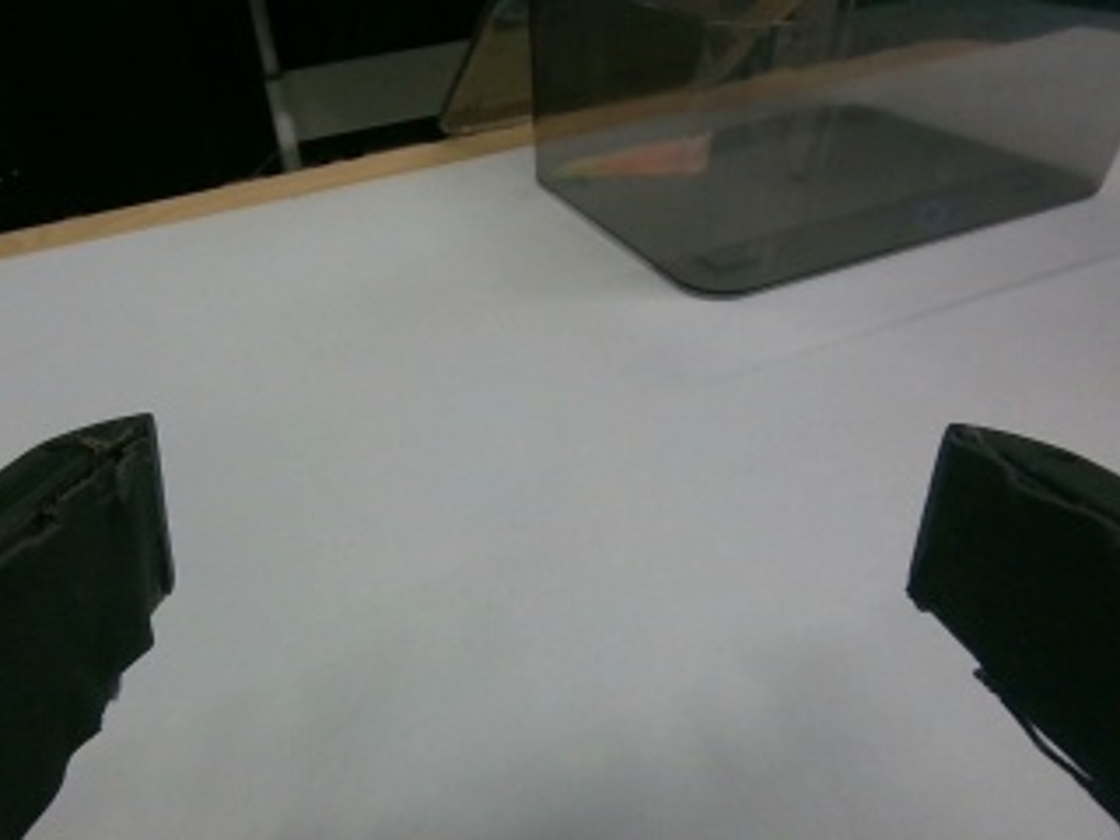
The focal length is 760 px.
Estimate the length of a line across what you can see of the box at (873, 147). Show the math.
Physical span ≈ 25.5 cm
Edges: (537, 147), (1118, 147)
Span in the image = 1118 − 537 = 581 px
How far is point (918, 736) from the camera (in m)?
0.16
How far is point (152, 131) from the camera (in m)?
1.55
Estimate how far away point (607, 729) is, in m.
0.16
